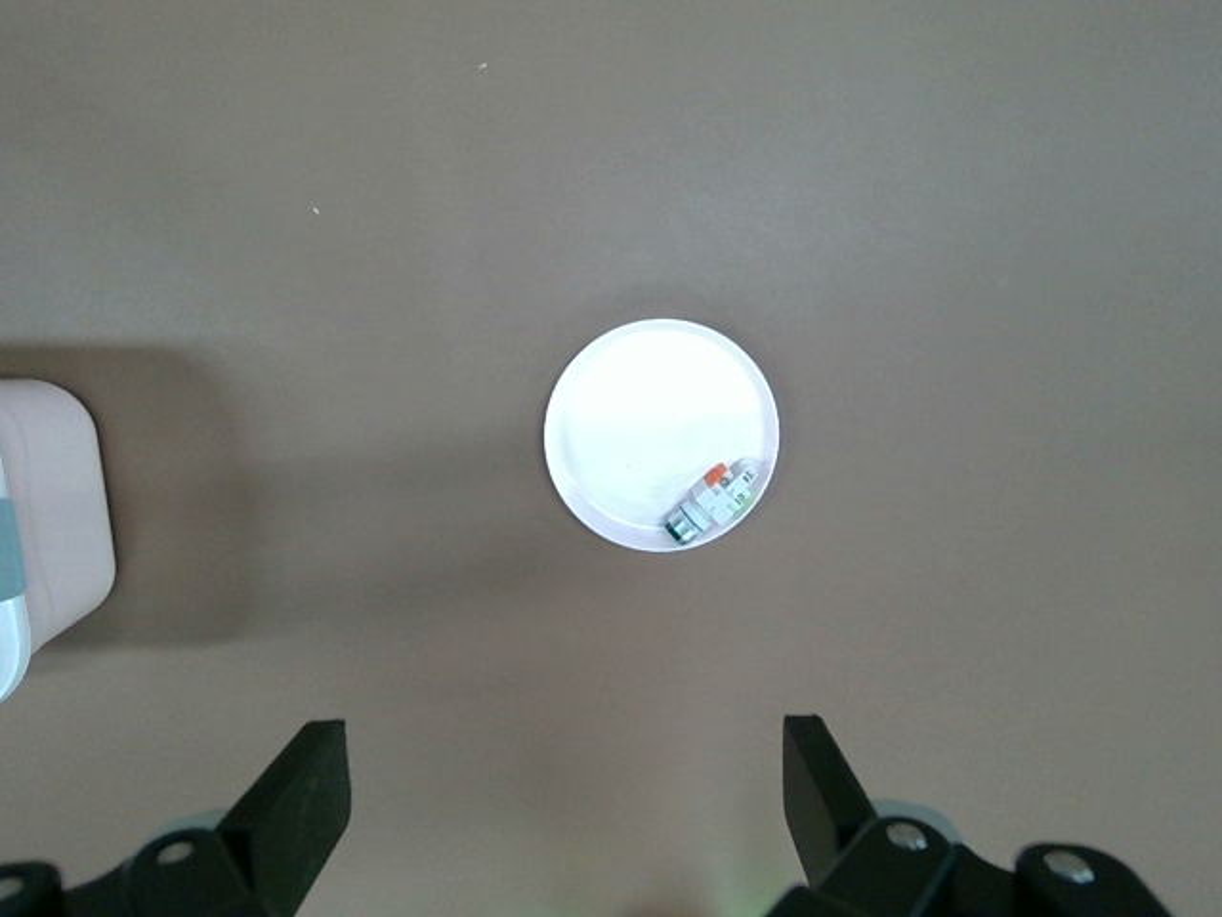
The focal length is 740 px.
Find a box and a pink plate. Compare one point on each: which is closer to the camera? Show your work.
Box: pixel (48, 507), depth: about 52.1 cm
Pink plate: pixel (640, 430), depth: about 59.8 cm
Comparison: 52.1 < 59.8
Closer: box
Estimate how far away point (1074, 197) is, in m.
0.566
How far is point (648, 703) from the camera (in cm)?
64.3
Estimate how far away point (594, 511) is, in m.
0.605
